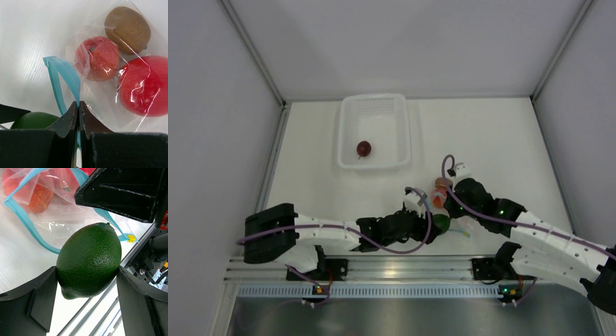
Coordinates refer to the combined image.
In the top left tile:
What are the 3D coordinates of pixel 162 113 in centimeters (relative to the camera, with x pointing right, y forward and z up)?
(9.7, 16.8, -3.6)

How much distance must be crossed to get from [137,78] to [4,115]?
172 millimetres

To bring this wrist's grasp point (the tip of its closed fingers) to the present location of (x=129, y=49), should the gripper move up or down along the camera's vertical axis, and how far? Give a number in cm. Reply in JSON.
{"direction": "up", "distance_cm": 6.9}

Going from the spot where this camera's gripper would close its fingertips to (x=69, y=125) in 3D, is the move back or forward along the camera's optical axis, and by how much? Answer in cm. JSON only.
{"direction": "back", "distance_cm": 6.6}

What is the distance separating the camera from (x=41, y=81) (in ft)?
0.838

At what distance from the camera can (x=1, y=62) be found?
0.270 m

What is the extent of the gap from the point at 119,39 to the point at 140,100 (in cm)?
8.7

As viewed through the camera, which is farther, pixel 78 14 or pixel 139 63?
pixel 78 14

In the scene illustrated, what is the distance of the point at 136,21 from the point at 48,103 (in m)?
0.196

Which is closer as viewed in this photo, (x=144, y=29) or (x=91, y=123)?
(x=91, y=123)

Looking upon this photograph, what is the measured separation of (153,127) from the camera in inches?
8.75

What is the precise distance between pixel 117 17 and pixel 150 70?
8.5cm

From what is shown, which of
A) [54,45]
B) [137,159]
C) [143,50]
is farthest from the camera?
[54,45]

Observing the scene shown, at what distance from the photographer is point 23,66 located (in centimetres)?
26.1

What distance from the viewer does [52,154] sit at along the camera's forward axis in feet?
0.104

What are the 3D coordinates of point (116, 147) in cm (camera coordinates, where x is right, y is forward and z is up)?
(0.8, 3.2, -1.5)

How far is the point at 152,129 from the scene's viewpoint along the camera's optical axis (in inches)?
8.76

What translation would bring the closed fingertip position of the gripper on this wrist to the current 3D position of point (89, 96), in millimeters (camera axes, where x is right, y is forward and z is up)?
(14, 88, -1)

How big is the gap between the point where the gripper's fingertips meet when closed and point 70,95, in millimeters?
99

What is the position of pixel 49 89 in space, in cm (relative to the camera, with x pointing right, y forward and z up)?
(-6.3, 25.3, -1.1)

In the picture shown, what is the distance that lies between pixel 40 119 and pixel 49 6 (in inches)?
7.94

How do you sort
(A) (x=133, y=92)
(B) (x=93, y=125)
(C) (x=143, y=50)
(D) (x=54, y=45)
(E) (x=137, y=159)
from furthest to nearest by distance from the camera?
(D) (x=54, y=45)
(C) (x=143, y=50)
(A) (x=133, y=92)
(B) (x=93, y=125)
(E) (x=137, y=159)

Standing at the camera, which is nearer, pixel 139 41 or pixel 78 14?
pixel 139 41

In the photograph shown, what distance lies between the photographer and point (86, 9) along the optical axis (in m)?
0.233

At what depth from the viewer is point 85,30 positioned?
0.234 m

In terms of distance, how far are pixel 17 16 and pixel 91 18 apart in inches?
5.60

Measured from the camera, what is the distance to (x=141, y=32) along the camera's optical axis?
18.5cm
